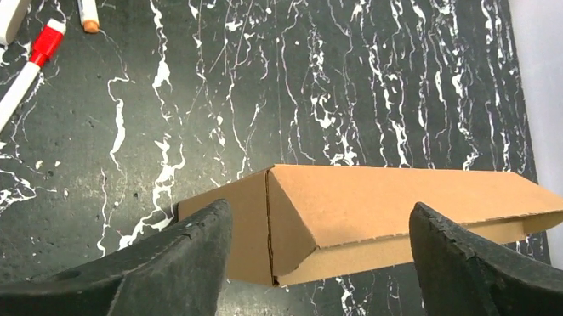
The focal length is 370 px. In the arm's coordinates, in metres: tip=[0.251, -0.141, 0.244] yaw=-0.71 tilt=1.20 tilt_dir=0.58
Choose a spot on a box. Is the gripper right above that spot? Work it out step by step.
Box: at (320, 214)
Where the gripper would land: (248, 219)
Error right in the picture ≈ 0.018 m
Error up in the picture ≈ 0.001 m
Picture right, in the arm's axes = (cos(yaw), sin(yaw)) = (cos(-0.71), sin(-0.71)) = (0.758, -0.652)
Picture up, in the arm's axes = (-sin(yaw), cos(yaw)) = (0.652, 0.758)
Move = error right × picture right + error up × picture up = 0.018 × (0.758, -0.652) + 0.001 × (0.652, 0.758) = (0.014, -0.011) m
Goal = tip + move = (0.251, -0.141) + (0.014, -0.011) = (0.265, -0.152) m
Distance to move = √(0.014² + (-0.011)²) = 0.018 m
Lined up (within 0.02 m)? 0.018 < 0.02, so yes
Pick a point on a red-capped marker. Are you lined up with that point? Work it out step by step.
Red-capped marker: at (49, 38)
Where the gripper would land: (248, 219)
Error right in the picture ≈ -0.112 m
Error up in the picture ≈ 0.147 m
Picture right, in the arm's axes = (cos(yaw), sin(yaw)) = (cos(-0.71), sin(-0.71)) = (0.758, -0.652)
Picture up, in the arm's axes = (-sin(yaw), cos(yaw)) = (0.652, 0.758)
Move = error right × picture right + error up × picture up = -0.112 × (0.758, -0.652) + 0.147 × (0.652, 0.758) = (0.011, 0.184) m
Goal = tip + move = (0.251, -0.141) + (0.011, 0.184) = (0.262, 0.043) m
Distance to move = √(0.011² + 0.184²) = 0.184 m
Lined up (within 0.02 m)? 0.184 ≥ 0.02, so no
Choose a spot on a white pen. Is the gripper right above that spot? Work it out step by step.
White pen: at (87, 10)
Where the gripper would land: (248, 219)
Error right in the picture ≈ -0.091 m
Error up in the picture ≈ 0.183 m
Picture right, in the arm's axes = (cos(yaw), sin(yaw)) = (cos(-0.71), sin(-0.71)) = (0.758, -0.652)
Picture up, in the arm's axes = (-sin(yaw), cos(yaw)) = (0.652, 0.758)
Move = error right × picture right + error up × picture up = -0.091 × (0.758, -0.652) + 0.183 × (0.652, 0.758) = (0.050, 0.198) m
Goal = tip + move = (0.251, -0.141) + (0.050, 0.198) = (0.301, 0.057) m
Distance to move = √(0.050² + 0.198²) = 0.204 m
Lined up (within 0.02 m)? 0.204 ≥ 0.02, so no
